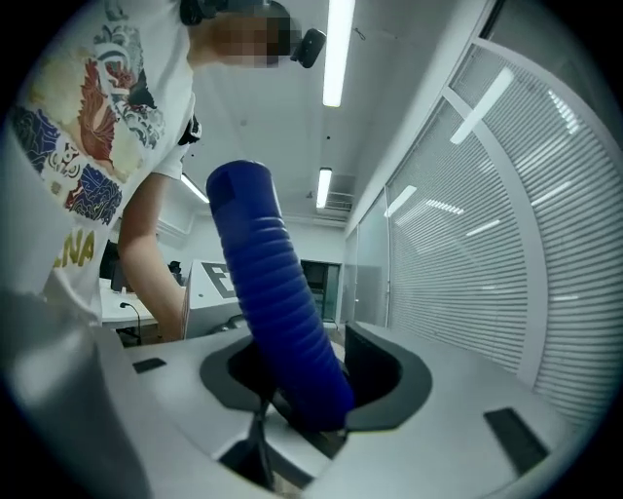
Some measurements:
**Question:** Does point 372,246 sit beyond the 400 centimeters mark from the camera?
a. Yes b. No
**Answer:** b

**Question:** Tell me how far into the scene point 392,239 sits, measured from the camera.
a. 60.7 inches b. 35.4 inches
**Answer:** a

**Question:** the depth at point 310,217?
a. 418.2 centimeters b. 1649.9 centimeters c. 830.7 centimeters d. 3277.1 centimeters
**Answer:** a

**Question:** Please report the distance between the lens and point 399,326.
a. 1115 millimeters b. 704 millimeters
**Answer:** a

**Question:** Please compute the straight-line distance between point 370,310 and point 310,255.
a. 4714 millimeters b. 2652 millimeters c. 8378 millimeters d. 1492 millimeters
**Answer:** b

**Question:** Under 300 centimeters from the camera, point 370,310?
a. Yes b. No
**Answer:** a

